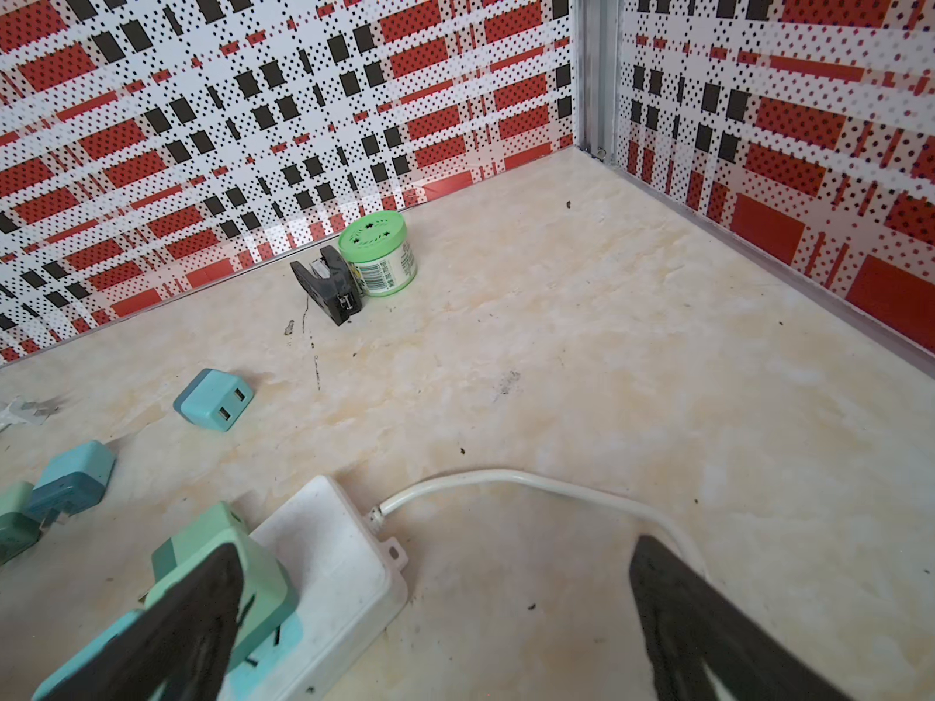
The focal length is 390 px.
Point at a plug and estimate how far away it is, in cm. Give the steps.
Position in the image: (215, 398)
Opposite edges: (191, 381), (237, 417)
Span in pixels = sqrt((237 - 191)^2 + (417 - 381)^2) = 58 px
Actual span ≈ 4.9 cm
Depth = focal length * actual span / span in pixels = 390 * 4.9 / 58 = 32.9 cm
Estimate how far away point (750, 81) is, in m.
0.318
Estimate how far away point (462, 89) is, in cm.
48.7
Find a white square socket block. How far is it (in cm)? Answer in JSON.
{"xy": [344, 571], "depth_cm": 18.9}
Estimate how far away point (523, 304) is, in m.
0.324
